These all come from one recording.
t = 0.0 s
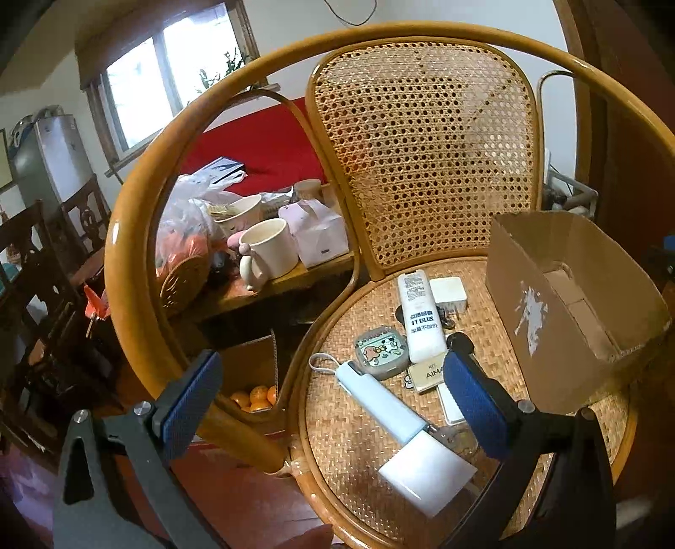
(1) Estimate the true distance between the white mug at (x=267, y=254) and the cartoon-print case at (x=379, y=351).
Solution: 28.5 cm
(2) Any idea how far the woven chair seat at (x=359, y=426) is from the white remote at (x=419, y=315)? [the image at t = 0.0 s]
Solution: 14.0 cm
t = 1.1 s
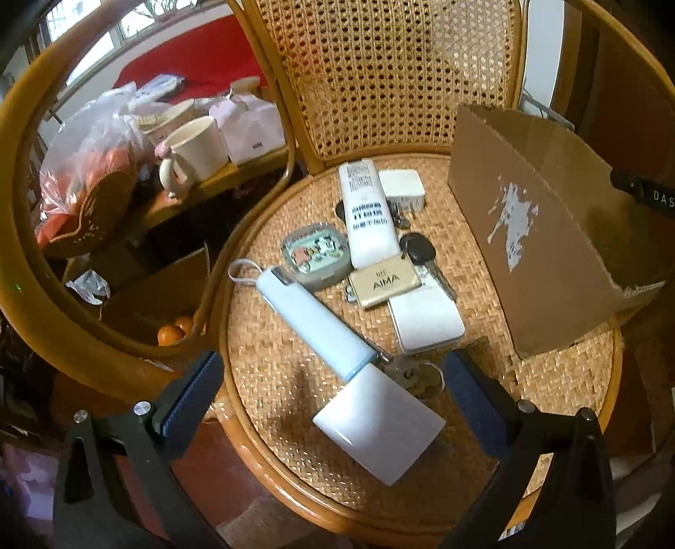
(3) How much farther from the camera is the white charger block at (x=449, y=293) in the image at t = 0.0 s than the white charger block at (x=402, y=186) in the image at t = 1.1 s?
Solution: 5.8 cm
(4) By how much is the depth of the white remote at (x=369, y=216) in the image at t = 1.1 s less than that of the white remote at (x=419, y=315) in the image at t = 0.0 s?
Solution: 6.6 cm
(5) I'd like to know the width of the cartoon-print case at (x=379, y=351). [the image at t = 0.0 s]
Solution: 5.9 cm
